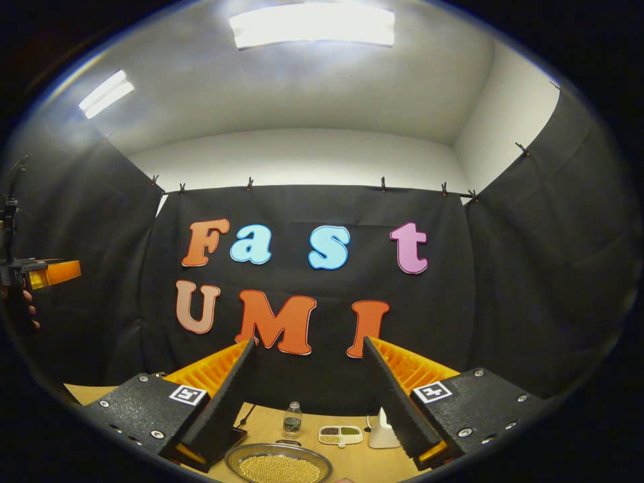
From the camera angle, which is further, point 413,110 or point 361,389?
point 413,110

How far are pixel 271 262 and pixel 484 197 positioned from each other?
3.770 ft

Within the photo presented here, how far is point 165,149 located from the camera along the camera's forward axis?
7.357 feet

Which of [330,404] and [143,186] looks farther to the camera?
[143,186]

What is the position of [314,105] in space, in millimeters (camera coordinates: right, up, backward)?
(-47, 1709, -1937)

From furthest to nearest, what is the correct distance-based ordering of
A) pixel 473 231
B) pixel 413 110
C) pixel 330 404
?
1. pixel 413 110
2. pixel 473 231
3. pixel 330 404

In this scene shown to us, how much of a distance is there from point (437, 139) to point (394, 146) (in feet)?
2.176

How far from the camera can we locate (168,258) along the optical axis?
3.255ft

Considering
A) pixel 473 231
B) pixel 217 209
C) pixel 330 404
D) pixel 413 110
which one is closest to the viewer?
pixel 330 404

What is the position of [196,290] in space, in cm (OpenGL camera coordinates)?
(-63.3, -28.2, -92.6)

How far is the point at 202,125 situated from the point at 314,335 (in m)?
2.861

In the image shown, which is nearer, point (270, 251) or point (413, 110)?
point (270, 251)

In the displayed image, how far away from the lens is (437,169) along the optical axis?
2.025 m

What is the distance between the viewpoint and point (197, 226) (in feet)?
3.476

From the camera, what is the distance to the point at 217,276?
0.951 meters

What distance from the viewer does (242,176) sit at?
2.021 meters

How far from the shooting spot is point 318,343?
830 millimetres

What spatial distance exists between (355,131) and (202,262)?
2.281 meters

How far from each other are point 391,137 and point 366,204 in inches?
69.60

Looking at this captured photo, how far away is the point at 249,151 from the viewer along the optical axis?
2134 millimetres

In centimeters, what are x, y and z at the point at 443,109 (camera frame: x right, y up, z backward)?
(135.6, 163.4, -162.2)

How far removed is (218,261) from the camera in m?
0.980

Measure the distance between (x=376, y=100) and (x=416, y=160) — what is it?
875 millimetres
